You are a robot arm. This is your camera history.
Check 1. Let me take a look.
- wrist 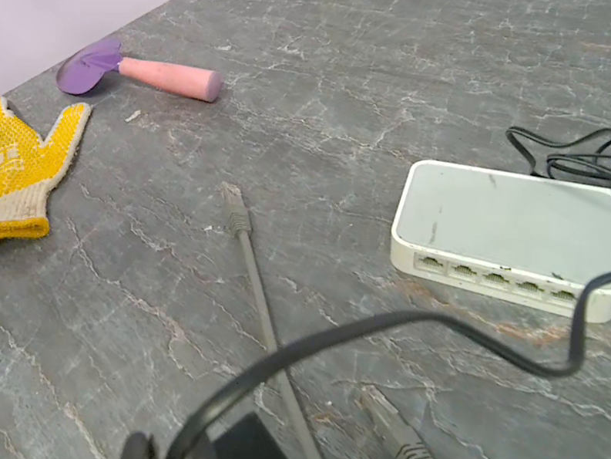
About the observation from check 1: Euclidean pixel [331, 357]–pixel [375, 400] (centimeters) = 3
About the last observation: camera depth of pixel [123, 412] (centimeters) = 28
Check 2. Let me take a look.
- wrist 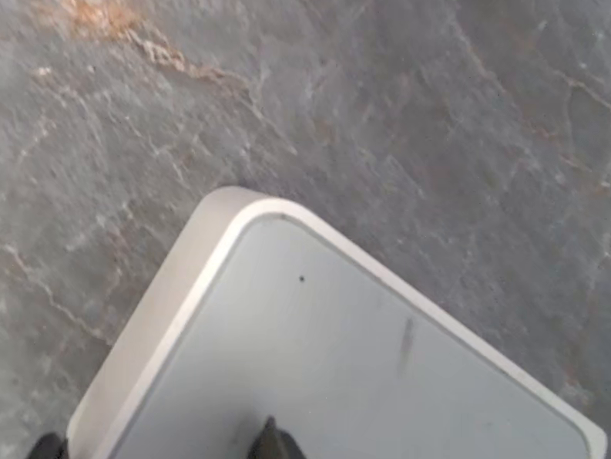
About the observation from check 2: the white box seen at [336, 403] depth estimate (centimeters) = 11
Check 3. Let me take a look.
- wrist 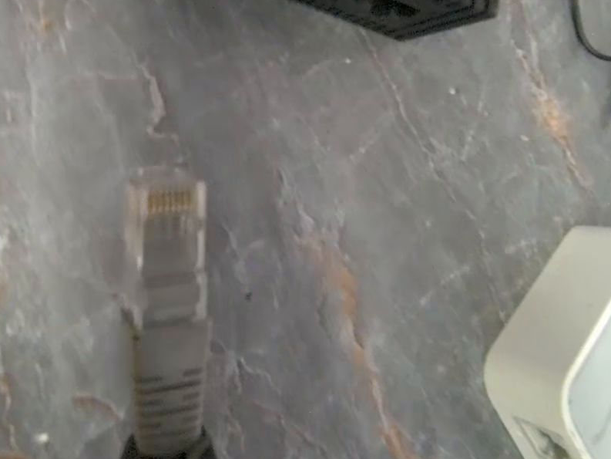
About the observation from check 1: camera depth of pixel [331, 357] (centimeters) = 30
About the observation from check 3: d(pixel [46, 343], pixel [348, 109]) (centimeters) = 9
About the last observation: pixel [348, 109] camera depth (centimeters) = 14
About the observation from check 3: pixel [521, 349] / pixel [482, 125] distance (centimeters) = 6
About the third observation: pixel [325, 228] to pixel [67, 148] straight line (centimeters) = 7
